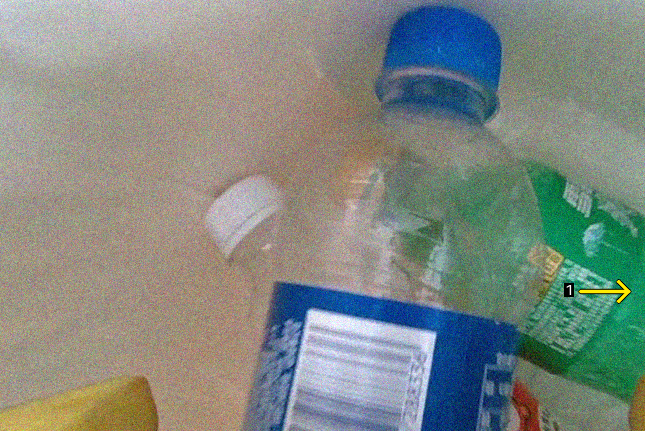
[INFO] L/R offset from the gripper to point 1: right by 6.7 cm
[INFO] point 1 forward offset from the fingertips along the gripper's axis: 4.4 cm
